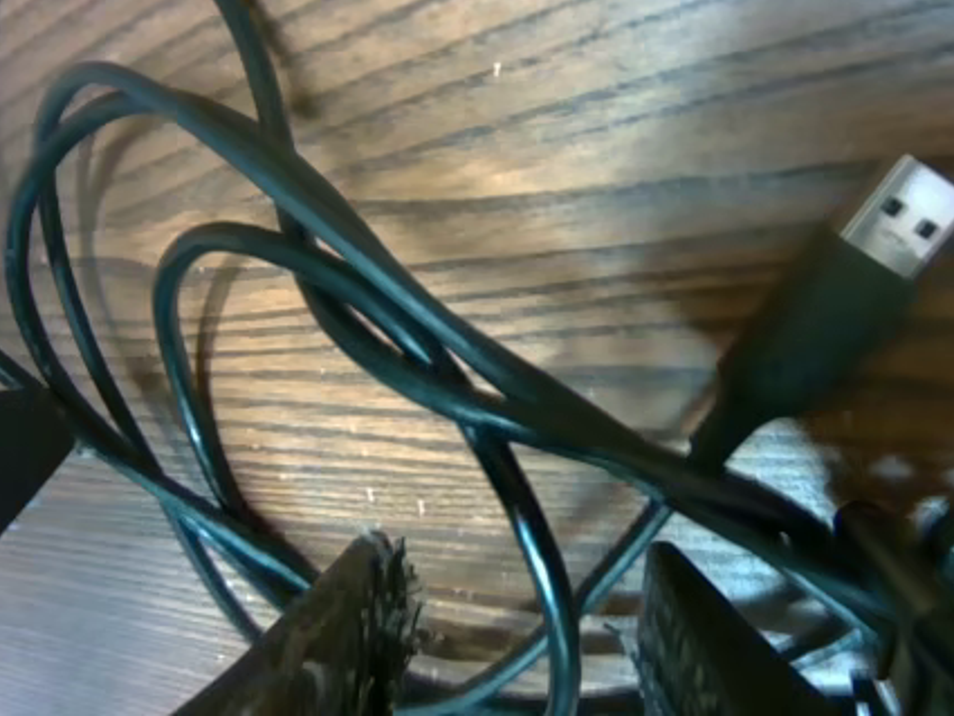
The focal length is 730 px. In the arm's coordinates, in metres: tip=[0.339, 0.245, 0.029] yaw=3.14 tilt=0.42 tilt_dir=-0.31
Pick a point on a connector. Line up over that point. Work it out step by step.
Connector: at (838, 301)
Going straight down, the gripper lands at: (615, 448)
Offset right in the picture ≈ 0.033 m
Offset up in the picture ≈ 0.033 m
Picture right, in the arm's axes = (cos(yaw), sin(yaw)) = (cos(3.14), sin(3.14)) = (-1.000, 0.002)
Picture up, in the arm's axes = (-sin(yaw), cos(yaw)) = (-0.002, -1.000)
Move = offset right × picture right + offset up × picture up = 0.033 × (-1.000, 0.002) + 0.033 × (-0.002, -1.000) = (-0.033, -0.033) m
Goal = tip + move = (0.339, 0.245) + (-0.033, -0.033) = (0.306, 0.212) m
Length of the move = √((-0.033)² + (-0.033)²) = 0.047 m
Lined up to begin with (within 0.02 m)? 0.047 ≥ 0.02, so no
